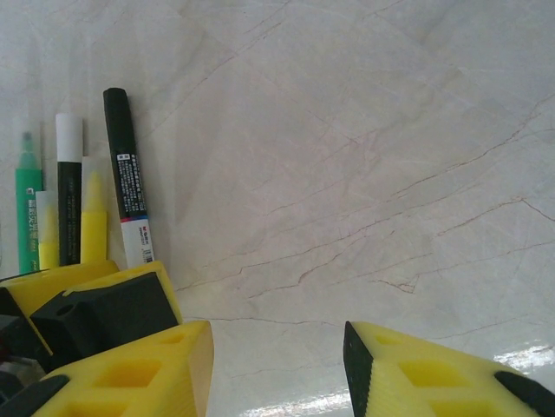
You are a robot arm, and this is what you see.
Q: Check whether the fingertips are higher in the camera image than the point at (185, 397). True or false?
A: True.
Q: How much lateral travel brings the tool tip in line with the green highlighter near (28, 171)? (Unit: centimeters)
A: 17.3 centimeters to the left.
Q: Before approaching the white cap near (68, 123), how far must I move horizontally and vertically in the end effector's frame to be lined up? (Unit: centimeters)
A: 13.8 centimeters to the left / 2.5 centimeters up.
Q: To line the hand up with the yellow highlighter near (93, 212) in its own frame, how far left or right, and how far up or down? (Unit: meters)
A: 0.119 meters to the left / 0.026 meters down.
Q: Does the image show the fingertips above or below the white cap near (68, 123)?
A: Below.
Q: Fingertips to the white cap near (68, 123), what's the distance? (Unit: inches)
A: 8.3 inches.
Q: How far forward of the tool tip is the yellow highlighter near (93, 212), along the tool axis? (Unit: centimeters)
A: 12.8 centimeters.
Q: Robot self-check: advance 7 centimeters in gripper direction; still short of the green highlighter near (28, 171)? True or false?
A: True.
